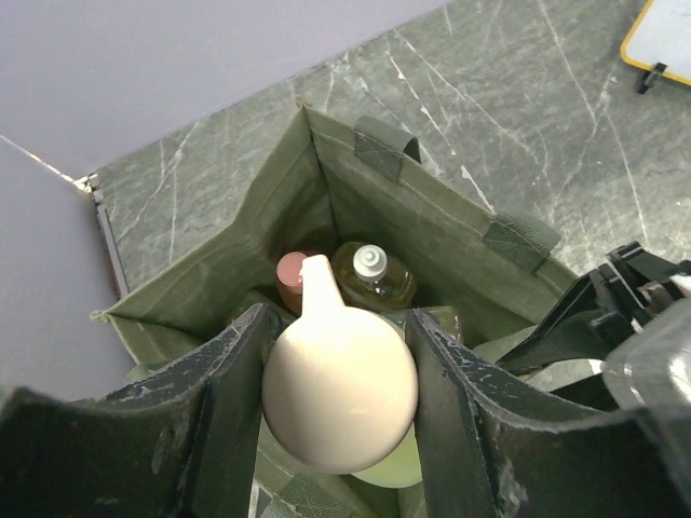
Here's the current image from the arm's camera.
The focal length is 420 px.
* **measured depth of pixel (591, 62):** 62.1 centimeters
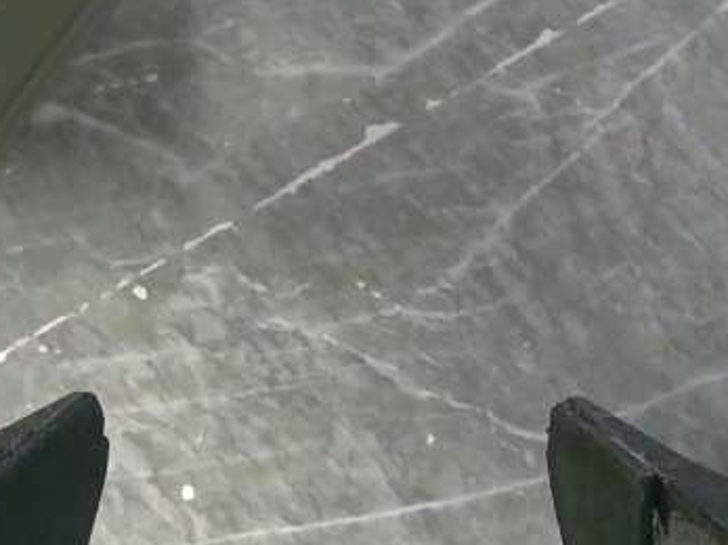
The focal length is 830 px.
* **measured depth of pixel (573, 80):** 49.9 centimeters
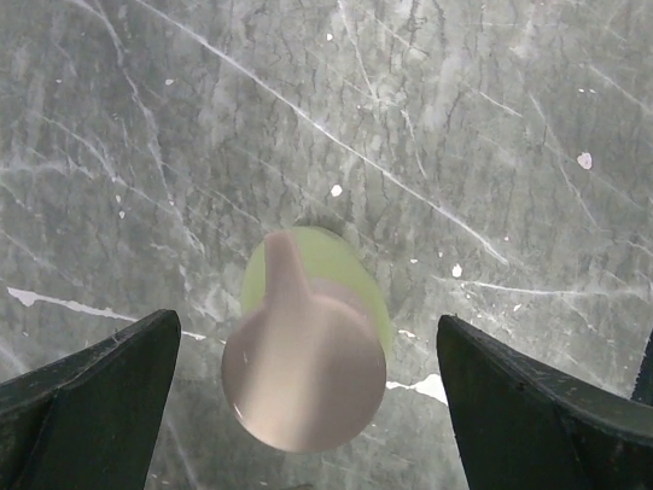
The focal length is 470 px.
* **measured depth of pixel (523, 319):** 31.4 centimeters
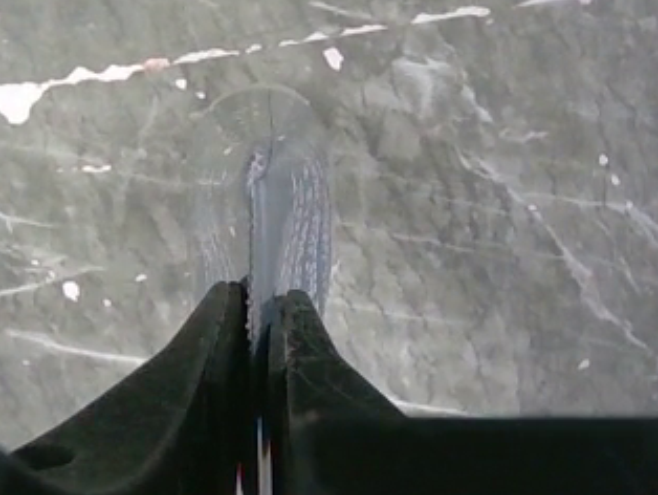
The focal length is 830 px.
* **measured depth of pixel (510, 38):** 32.6 centimeters
